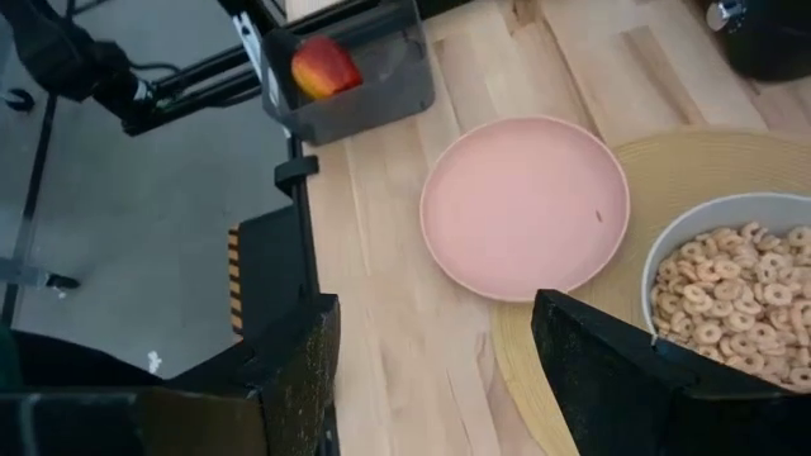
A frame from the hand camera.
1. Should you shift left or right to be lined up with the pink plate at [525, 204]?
right
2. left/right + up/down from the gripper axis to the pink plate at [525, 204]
right 11.6 cm / down 6.8 cm
